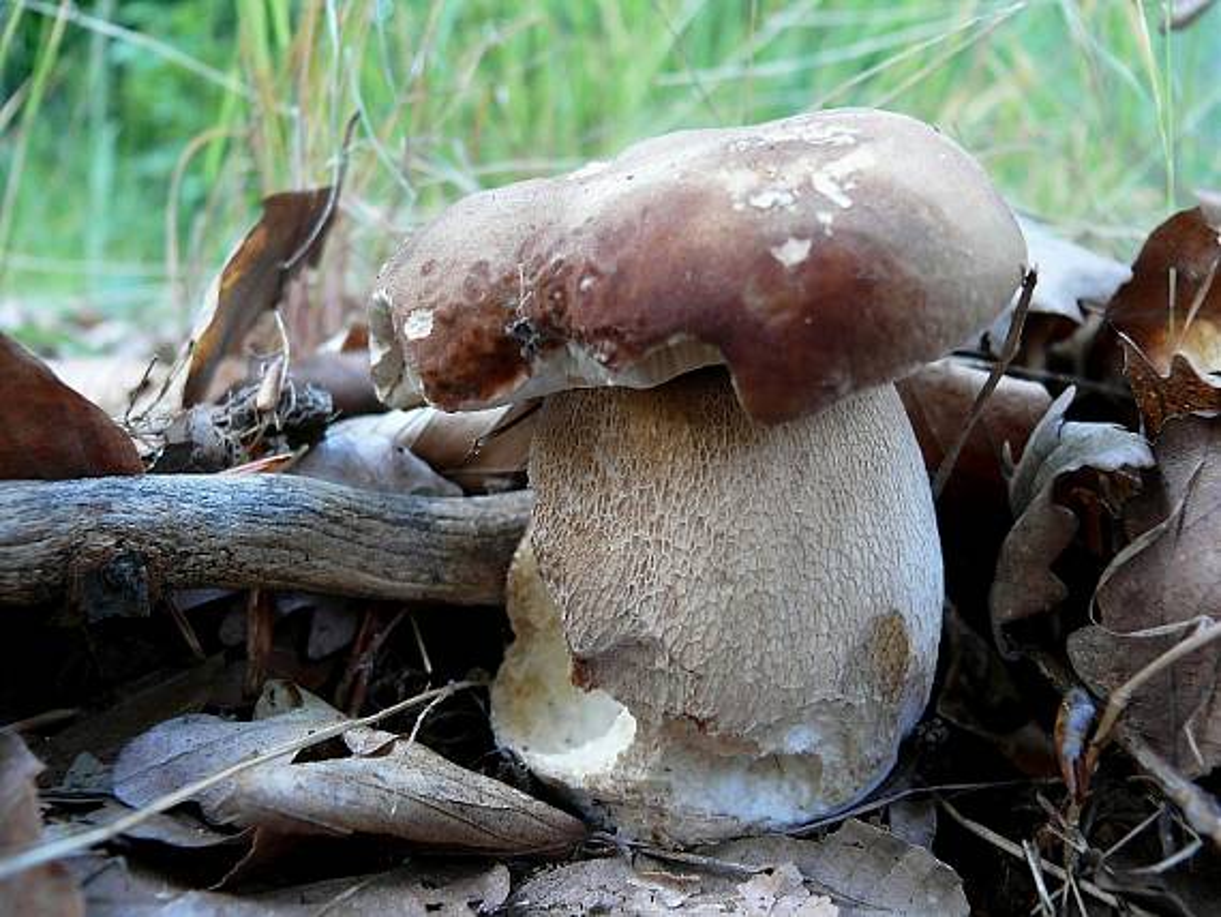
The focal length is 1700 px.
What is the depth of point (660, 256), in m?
0.244
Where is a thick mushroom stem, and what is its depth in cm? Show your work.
Position in the image: (720, 607)
Edges: (609, 813), (875, 388)
Span in pixels = √((875 − 609)² + (813 − 388)²) = 501 px
Actual span ≈ 8.3 cm
Depth = focal length × actual span ÷ span in pixels = 1700 × 8.3 ÷ 501 = 28.2 cm
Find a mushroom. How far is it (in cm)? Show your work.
Position in the image: (712, 451)
Edges: (692, 836), (725, 129)
Span in pixels = √((725 − 692)² + (836 − 129)²) = 708 px
Actual span ≈ 11.4 cm
Depth = focal length × actual span ÷ span in pixels = 1700 × 11.4 ÷ 708 = 27.4 cm
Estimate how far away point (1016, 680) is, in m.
0.319
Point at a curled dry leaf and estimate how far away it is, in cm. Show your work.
Position in the image: (337, 783)
Edges: (127, 748), (581, 825)
Span in pixels = √((581 − 127)² + (825 − 748)²) = 460 px
Actual span ≈ 7.4 cm
Depth = focal length × actual span ÷ span in pixels = 1700 × 7.4 ÷ 460 = 27.3 cm
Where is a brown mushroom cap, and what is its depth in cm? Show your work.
Position in the image: (707, 271)
Edges: (373, 316), (1016, 226)
Span in pixels = √((1016 − 373)² + (316 − 226)²) = 649 px
Actual span ≈ 9.5 cm
Depth = focal length × actual span ÷ span in pixels = 1700 × 9.5 ÷ 649 = 24.9 cm
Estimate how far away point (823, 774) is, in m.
0.291
